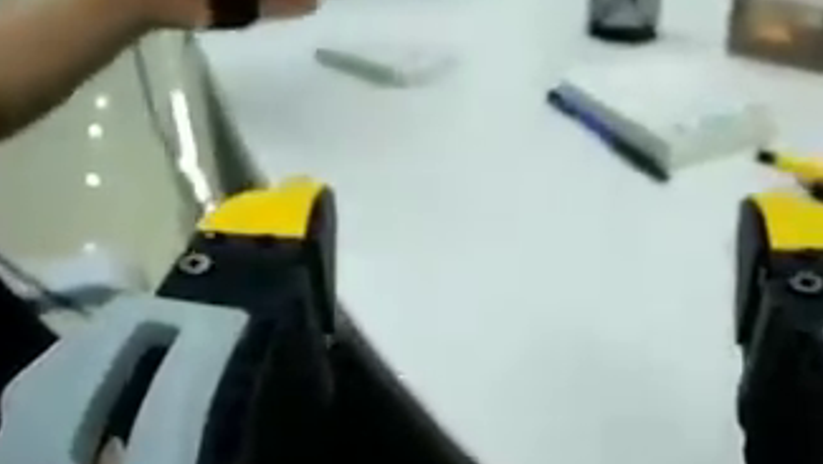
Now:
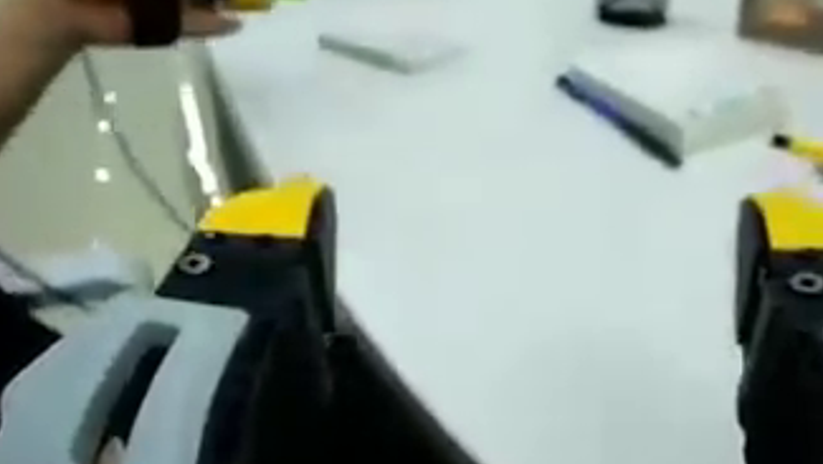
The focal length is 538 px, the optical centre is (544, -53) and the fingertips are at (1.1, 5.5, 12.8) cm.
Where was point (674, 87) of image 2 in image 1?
[663, 102]
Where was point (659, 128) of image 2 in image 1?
[647, 142]
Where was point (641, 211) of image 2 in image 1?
[632, 223]
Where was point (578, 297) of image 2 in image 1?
[571, 305]
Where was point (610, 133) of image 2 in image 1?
[599, 147]
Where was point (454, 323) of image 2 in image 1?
[450, 326]
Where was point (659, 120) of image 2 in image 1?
[647, 135]
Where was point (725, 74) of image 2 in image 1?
[713, 90]
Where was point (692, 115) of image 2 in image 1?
[680, 130]
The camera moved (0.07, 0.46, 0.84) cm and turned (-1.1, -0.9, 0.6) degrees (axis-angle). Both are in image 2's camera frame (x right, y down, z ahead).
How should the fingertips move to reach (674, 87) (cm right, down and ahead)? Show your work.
Same point in image 1: (663, 102)
Lens distortion: small
With the camera's turn undone = (663, 102) rotated by (1.1, 0.9, -0.6) degrees = (673, 90)
Shift in y = 90 - 87 = 3 px, too small to triangulate
Depth ~ 32.5 cm
Right of the camera ~ 8.2 cm
Down from the camera ~ 8.9 cm
From the fingertips = (right, down, depth) - fingertips = (8.2, 8.9, 32.5) - (1.1, 5.5, 12.8) = (7.1, 3.4, 19.7) cm
Between the fingers? no
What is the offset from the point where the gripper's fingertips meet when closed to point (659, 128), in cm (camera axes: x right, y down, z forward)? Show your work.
Same point in image 1: (647, 142)
Lens distortion: small
With the camera's turn undone = (647, 142) rotated by (1.1, 0.9, -0.6) degrees = (657, 130)
Shift in x = 657 - 659 = -2 px, too small to triangulate
Depth ~ 28.2 cm
Right of the camera ~ 6.4 cm
Down from the camera ~ 10.0 cm
From the fingertips = (right, down, depth) - fingertips = (6.4, 10.0, 28.2) - (1.1, 5.5, 12.8) = (5.3, 4.5, 15.4) cm
Between the fingers? no
